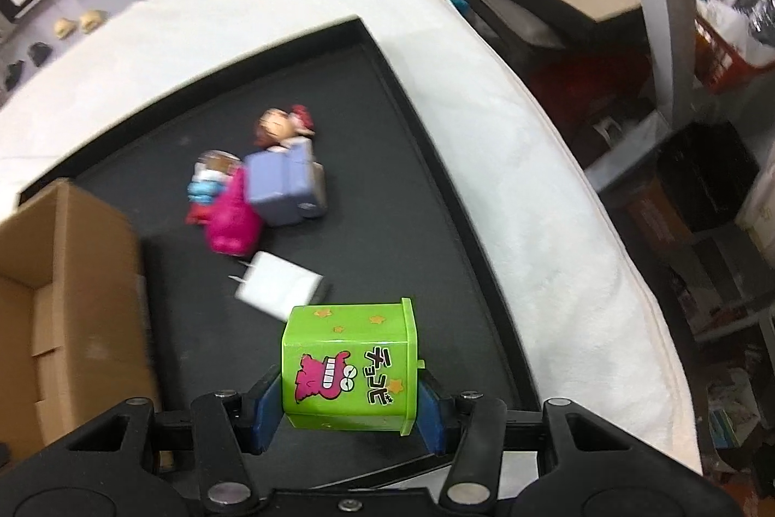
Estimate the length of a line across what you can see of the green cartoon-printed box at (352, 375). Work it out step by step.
Real size ≈ 4.1 cm
Edges: (350, 304), (354, 431)
Apparent size = √((354 - 350)² + (431 - 304)²) = 127 px
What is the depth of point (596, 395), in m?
0.181
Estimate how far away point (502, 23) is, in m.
0.314
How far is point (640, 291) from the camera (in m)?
0.186
